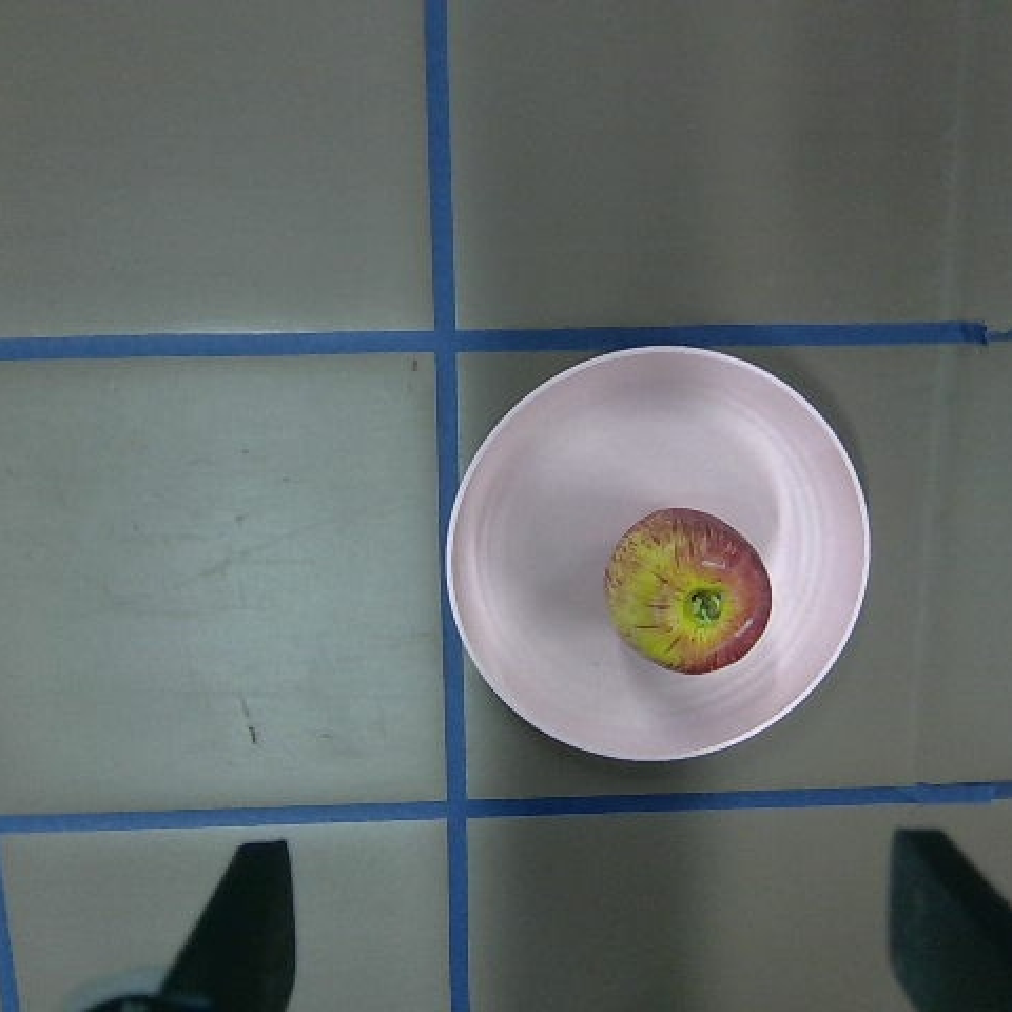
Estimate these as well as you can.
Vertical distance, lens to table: 47 cm.
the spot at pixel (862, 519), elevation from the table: 2 cm.
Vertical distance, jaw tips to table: 32 cm.
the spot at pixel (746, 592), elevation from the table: 7 cm.
